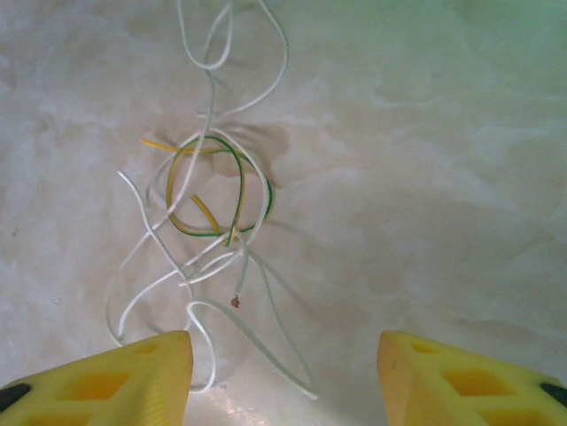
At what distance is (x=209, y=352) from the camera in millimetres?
141

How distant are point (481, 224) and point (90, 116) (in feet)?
0.671

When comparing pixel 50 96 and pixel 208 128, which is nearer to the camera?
pixel 208 128

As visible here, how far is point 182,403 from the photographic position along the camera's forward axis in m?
0.086

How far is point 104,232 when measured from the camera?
0.176 m

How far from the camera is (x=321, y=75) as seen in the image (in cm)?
14.8

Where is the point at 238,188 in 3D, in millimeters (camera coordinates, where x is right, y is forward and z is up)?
(-20, 152, 12)

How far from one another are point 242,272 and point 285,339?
0.032 metres

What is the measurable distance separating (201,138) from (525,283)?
0.133 metres

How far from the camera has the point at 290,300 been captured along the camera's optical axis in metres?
0.133

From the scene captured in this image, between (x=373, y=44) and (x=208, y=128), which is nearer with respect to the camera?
(x=373, y=44)

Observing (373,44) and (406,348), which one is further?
(373,44)

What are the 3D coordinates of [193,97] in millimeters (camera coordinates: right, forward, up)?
(-45, 173, 59)

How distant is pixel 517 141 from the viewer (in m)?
0.115

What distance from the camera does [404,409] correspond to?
75 mm

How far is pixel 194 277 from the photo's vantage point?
15.1 centimetres

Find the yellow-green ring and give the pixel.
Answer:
(217,191)

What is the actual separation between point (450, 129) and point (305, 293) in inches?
3.14
